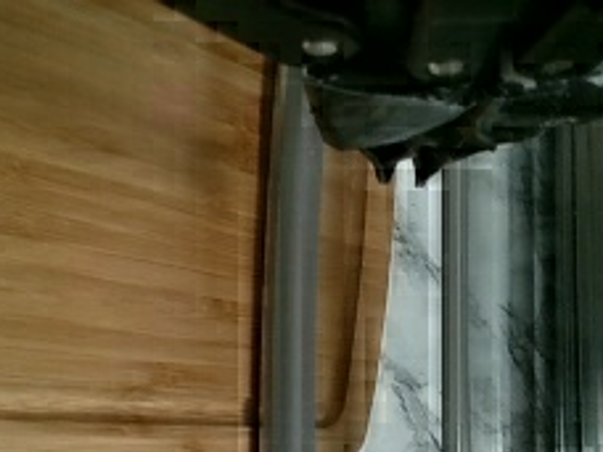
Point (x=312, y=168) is 3 cm above the work surface.
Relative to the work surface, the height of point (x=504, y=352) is 0 cm.
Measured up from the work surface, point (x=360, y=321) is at 2 cm.
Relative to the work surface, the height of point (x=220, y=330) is 2 cm.
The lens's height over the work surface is 22 cm.
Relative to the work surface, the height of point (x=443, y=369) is 0 cm.
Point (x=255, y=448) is 2 cm above the work surface.
